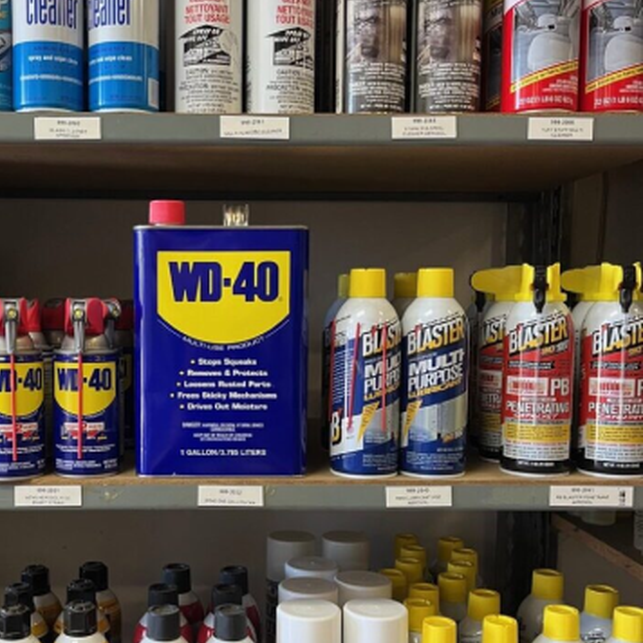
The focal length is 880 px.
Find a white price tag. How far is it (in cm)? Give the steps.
Position in the image: (589, 495)
Opposite edges: (549, 495), (633, 497)
Size in the image = √((633 − 549)² + (497 − 495)²) = 84 px
Physical size ≈ 7.5 cm
Depth = focal length × physical size ÷ size in the image = 880 × 7.5 ÷ 84 = 78.6 cm
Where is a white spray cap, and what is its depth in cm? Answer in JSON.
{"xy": [307, 636], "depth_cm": 80.6}
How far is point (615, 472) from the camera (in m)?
0.810
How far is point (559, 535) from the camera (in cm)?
109.4
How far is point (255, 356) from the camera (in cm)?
81.0
